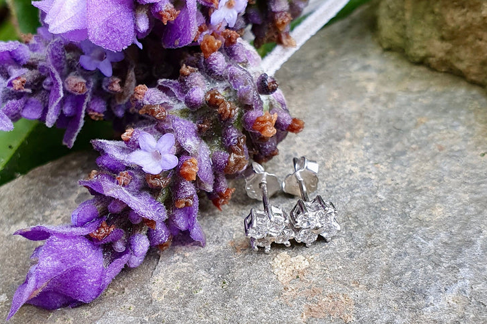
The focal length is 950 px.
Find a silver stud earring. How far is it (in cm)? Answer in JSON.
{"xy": [308, 208], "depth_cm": 12.5}
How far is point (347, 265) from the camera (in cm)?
12.2
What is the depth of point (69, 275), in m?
0.117
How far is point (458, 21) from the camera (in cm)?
14.0
